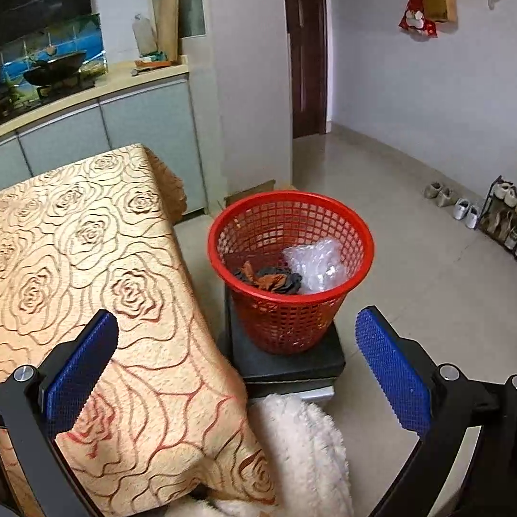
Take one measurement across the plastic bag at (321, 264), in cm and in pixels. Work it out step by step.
Actual span ≈ 6.1 cm
Opposite edges: (294, 272), (341, 260)
Apparent span = √((341 - 294)² + (272 - 260)²) = 49 px
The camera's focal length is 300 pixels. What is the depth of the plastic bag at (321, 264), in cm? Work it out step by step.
Distance from the camera = focal length × actual span / apparent span = 300 × 6.1 / 49 = 37.3 cm
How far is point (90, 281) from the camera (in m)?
0.312
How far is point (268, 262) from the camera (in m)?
0.485
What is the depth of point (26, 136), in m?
0.893
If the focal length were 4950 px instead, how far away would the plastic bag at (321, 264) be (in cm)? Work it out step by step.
Distance from the camera = focal length × actual span / apparent span = 4950 × 6.1 / 49 = 616.2 cm
